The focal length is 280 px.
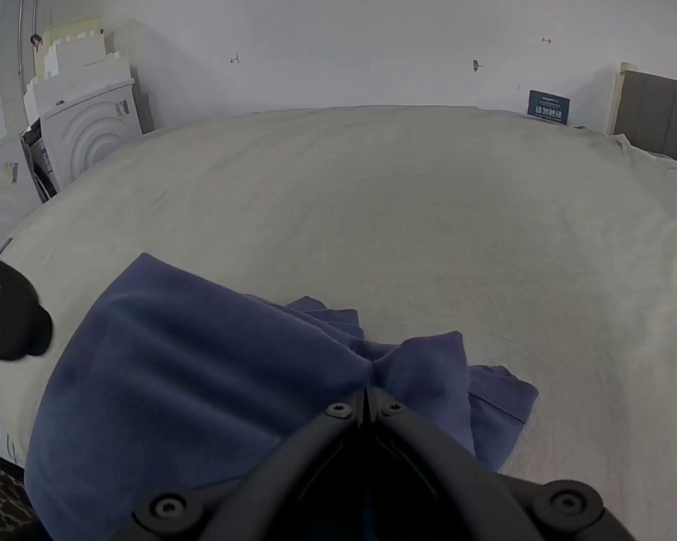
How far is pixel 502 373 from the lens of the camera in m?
0.127

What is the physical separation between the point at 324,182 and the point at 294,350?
0.774 feet

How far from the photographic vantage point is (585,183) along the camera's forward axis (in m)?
0.290

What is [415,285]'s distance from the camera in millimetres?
188

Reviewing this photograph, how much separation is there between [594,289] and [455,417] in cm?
16.9

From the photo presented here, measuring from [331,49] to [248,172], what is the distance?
0.854m

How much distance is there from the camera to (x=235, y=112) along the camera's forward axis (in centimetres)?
111.2

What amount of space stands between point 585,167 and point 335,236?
1.514 feet

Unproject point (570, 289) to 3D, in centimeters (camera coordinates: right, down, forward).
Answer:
(17.5, 1.5, 16.5)

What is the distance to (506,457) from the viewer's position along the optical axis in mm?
97

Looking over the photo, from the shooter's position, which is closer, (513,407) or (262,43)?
(513,407)

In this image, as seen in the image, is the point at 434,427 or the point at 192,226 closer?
the point at 434,427

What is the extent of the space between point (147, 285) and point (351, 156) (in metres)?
0.316

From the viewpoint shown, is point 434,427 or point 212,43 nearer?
point 434,427

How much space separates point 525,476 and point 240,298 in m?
0.172

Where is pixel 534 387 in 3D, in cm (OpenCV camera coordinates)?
(10.0, 6.2, 11.4)

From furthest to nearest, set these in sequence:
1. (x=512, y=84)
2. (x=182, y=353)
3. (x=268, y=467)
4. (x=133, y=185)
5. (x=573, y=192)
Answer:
(x=512, y=84)
(x=133, y=185)
(x=573, y=192)
(x=182, y=353)
(x=268, y=467)

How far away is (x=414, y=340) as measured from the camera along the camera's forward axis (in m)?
0.126

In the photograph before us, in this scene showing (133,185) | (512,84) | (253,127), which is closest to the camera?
(133,185)

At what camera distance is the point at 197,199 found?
12.97 inches

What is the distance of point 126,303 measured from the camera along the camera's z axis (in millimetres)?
152

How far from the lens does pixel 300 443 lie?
0.225 feet

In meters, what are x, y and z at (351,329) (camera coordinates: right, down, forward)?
(0.007, 0.034, 0.161)
